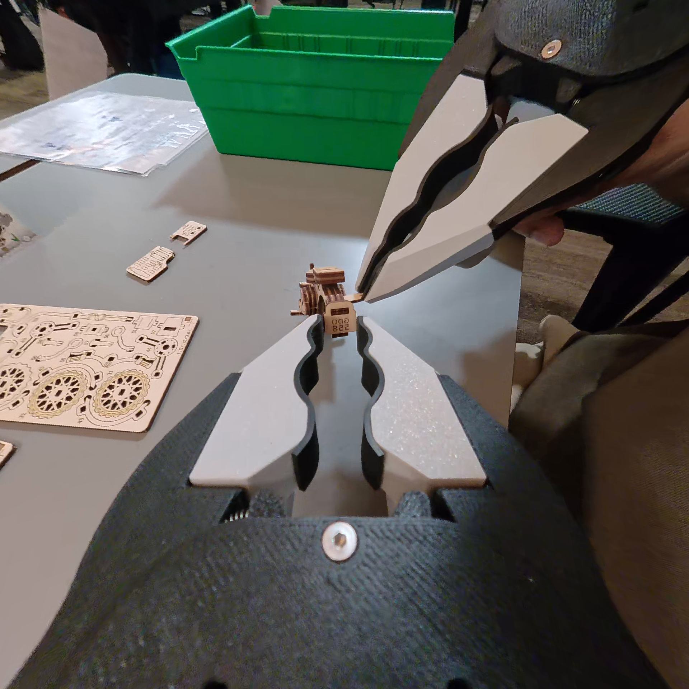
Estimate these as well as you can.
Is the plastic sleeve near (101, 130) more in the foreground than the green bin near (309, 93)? No.
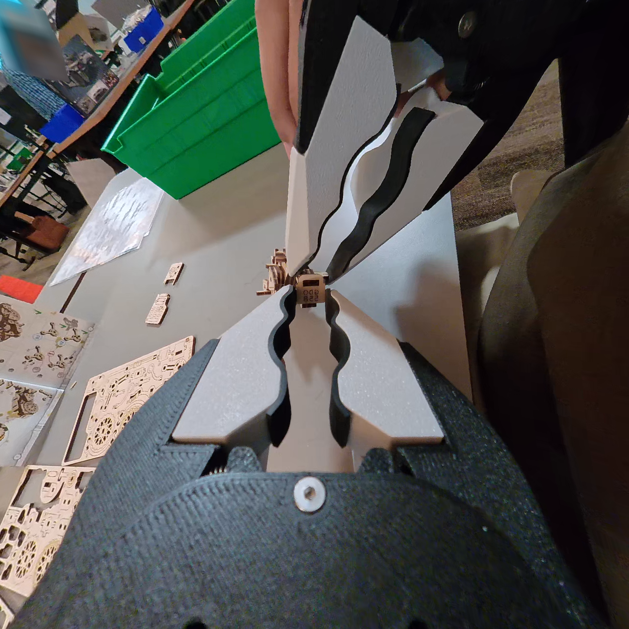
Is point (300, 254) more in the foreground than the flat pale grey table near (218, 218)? Yes.
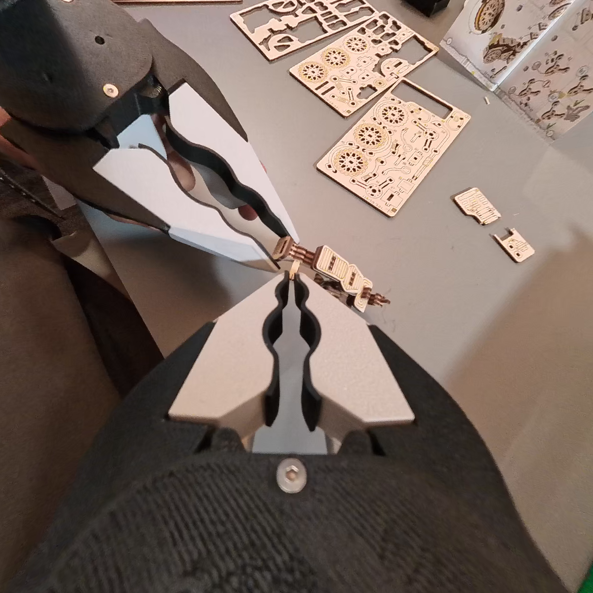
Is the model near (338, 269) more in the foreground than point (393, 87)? Yes.
